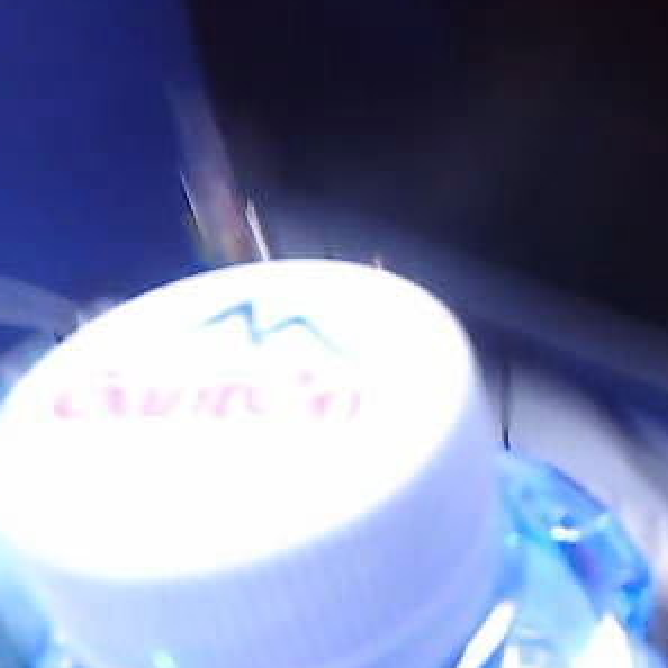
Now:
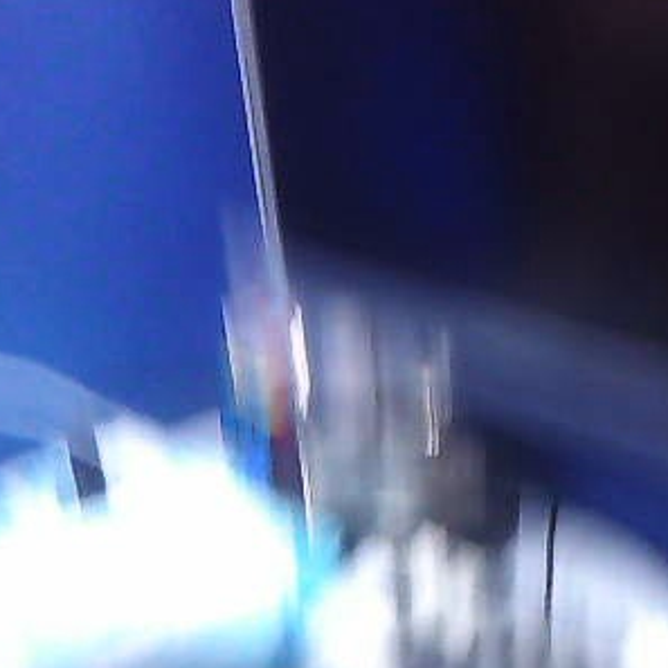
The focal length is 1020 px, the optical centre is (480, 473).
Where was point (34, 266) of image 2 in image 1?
out of view
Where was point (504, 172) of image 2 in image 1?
[421, 122]
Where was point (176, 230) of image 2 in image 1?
[126, 118]
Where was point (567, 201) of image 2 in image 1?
[478, 153]
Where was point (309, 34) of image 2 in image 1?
out of view
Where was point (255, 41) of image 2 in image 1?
out of view
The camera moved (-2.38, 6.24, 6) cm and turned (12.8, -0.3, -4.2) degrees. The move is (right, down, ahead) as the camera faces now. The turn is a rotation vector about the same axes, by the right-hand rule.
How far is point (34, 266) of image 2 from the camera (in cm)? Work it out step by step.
Same point in image 1: out of view, so can't triangulate
Depth by eye ≈ 61.3 cm
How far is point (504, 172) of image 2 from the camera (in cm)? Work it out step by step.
Same point in image 1: (421, 122)
Lens distortion: small
Corrected for the turn = (421, 122) rotated by (-12.8, 0.3, 4.2) degrees = (446, 359)
Disparity in y = 359 − 172 = 187 px
Pixels from centre = 359 − 473 = -114 px
Depth = (focal length × move down − pixels from centre × move ahead) ÷ disparity = (1020 × 6.24 − (-114) × 6) ÷ 187 = (6364.8 − (-684)) ÷ 187 = 7048.8 ÷ 187 = 37.7 cm
